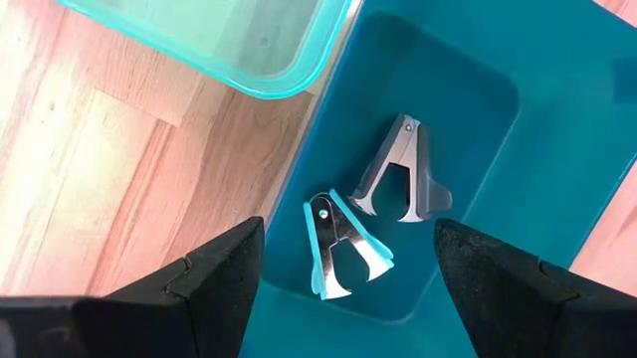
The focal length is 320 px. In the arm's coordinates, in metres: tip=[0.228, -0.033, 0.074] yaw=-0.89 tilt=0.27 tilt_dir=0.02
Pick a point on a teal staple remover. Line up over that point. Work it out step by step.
Teal staple remover: pixel (324, 231)
Spot straight below the gripper: (319, 201)
Error right in the image ≈ 0.002 m
Error up in the image ≈ -0.016 m
Image right, in the arm's axes = (cos(yaw), sin(yaw)) = (cos(-0.89), sin(-0.89)) = (0.629, -0.777)
Image up, in the arm's axes = (-sin(yaw), cos(yaw)) = (0.777, 0.629)
Move = error right × image right + error up × image up = 0.002 × (0.629, -0.777) + (-0.016) × (0.777, 0.629) = (-0.011, -0.012) m
New position = tip + move = (0.228, -0.033) + (-0.011, -0.012) = (0.217, -0.045) m
Distance to move = √((-0.011)² + (-0.012)²) = 0.016 m
Lined up before the move (within 0.02 m)? 0.016 < 0.02, so yes
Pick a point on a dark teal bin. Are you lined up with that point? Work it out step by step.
Dark teal bin: pixel (468, 89)
Spot straight below the gripper: (319, 201)
Error right in the image ≈ 0.087 m
Error up in the image ≈ 0.061 m
Image right, in the arm's axes = (cos(yaw), sin(yaw)) = (cos(-0.89), sin(-0.89)) = (0.629, -0.777)
Image up, in the arm's axes = (-sin(yaw), cos(yaw)) = (0.777, 0.629)
Move = error right × image right + error up × image up = 0.087 × (0.629, -0.777) + 0.061 × (0.777, 0.629) = (0.102, -0.029) m
New position = tip + move = (0.228, -0.033) + (0.102, -0.029) = (0.330, -0.062) m
Distance to move = √(0.102² + (-0.029)²) = 0.106 m
Lined up (within 0.02 m)? 0.106 ≥ 0.02, so no
